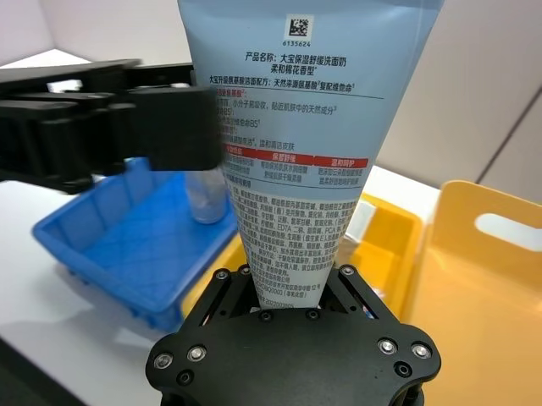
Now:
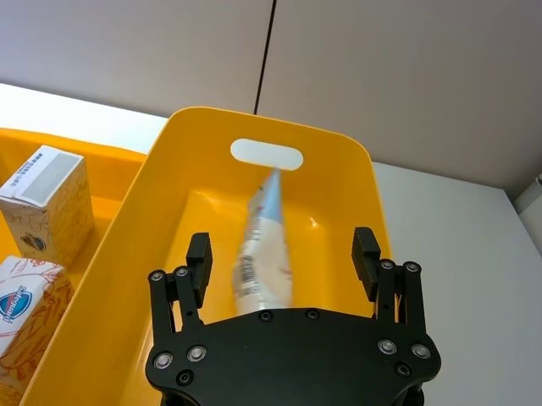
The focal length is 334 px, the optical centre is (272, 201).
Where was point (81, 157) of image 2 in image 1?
[377, 209]
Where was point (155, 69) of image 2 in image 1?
[399, 134]
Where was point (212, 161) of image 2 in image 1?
[453, 226]
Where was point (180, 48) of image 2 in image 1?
[431, 121]
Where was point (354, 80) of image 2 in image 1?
out of view
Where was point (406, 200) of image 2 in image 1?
out of view
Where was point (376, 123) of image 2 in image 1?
out of view
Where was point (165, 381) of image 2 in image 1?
on the gripper
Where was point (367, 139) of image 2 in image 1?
out of view
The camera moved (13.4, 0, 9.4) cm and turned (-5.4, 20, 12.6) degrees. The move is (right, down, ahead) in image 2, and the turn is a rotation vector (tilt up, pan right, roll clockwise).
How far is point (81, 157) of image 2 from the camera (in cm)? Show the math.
Same point in image 1: (377, 209)
Lens distortion: small
Without the rotation = (377, 209) rotated by (5.4, -20, -12.6) degrees = (254, 168)
Shift in x = 254 - 81 = 173 px
Pixels from centre = 254 - 272 = -18 px
Depth = (focal length * move right - pixels from centre * move ahead) / shift = (334 * 13.4 - (-18) * 9.4) / 173 = (4475.6 - (-169.2)) / 173 = 4644.8 / 173 = 26.8 cm
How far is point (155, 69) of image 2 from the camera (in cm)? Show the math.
Same point in image 1: (399, 134)
Lens distortion: small
Without the rotation = (399, 134) rotated by (5.4, -20, -12.6) degrees = (259, 93)
Shift in x = 259 - 155 = 104 px
Pixels from centre = 259 - 272 = -13 px
Depth = (focal length * move right - pixels from centre * move ahead) / shift = (334 * 13.4 - (-13) * 9.4) / 104 = (4475.6 - (-122.2)) / 104 = 4597.8 / 104 = 44.2 cm
